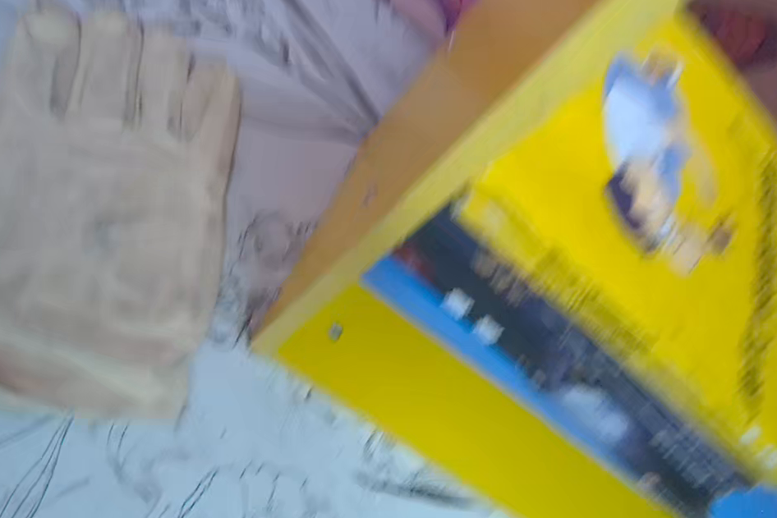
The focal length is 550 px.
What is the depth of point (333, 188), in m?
0.422
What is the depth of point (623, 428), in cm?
26.2
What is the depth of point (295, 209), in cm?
39.8
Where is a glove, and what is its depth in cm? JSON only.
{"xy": [75, 210], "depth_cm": 31.1}
